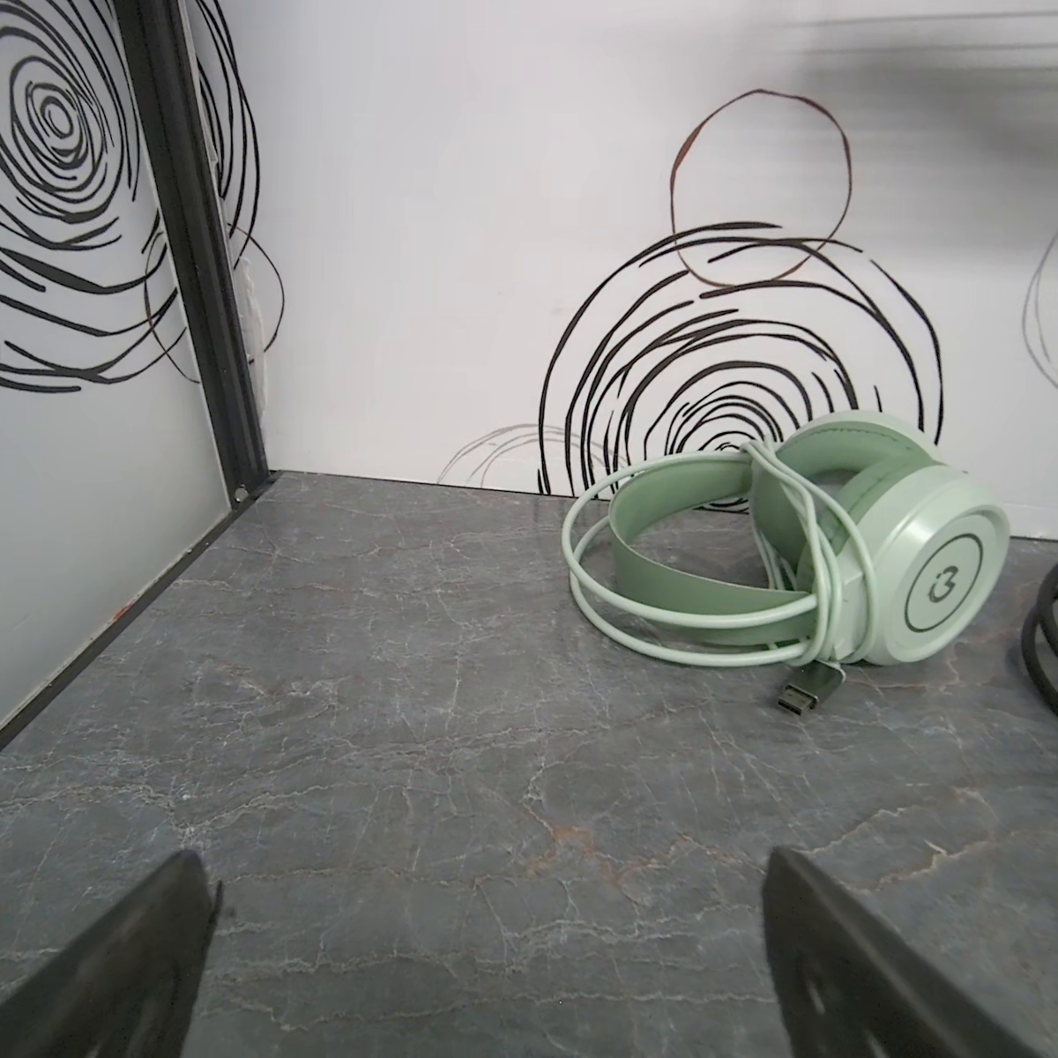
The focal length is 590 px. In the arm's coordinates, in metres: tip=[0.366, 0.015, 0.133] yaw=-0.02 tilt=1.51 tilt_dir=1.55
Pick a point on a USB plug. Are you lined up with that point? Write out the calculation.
USB plug: at (810, 690)
Spot straight below the gripper: below the image
Offset right in the image ≈ 0.168 m
Offset up in the image ≈ 0.166 m
Image right, in the arm's axes = (cos(yaw), sin(yaw)) = (cos(-0.02), sin(-0.02)) = (1.000, -0.020)
Image up, in the arm's axes = (-sin(yaw), cos(yaw)) = (0.020, 1.000)
Move = offset right × image right + offset up × image up = 0.168 × (1.000, -0.020) + 0.166 × (0.020, 1.000) = (0.171, 0.163) m
Target = tip + move = (0.366, 0.015) + (0.171, 0.163) = (0.537, 0.178) m
Distance to move = √(0.171² + 0.163²) = 0.236 m
Lined up (within 0.02 m)? 0.236 ≥ 0.02, so no
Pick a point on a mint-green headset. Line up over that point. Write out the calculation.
Mint-green headset: at (932, 567)
Spot straight below the gripper: below the image
Offset right in the image ≈ 0.213 m
Offset up in the image ≈ 0.177 m
Image right, in the arm's axes = (cos(yaw), sin(yaw)) = (cos(-0.02), sin(-0.02)) = (1.000, -0.020)
Image up, in the arm's axes = (-sin(yaw), cos(yaw)) = (0.020, 1.000)
Move = offset right × image right + offset up × image up = 0.213 × (1.000, -0.020) + 0.177 × (0.020, 1.000) = (0.217, 0.173) m
Target = tip + move = (0.366, 0.015) + (0.217, 0.173) = (0.583, 0.188) m
Distance to move = √(0.217² + 0.173²) = 0.278 m
Lined up already (within 0.02 m)? 0.278 ≥ 0.02, so no
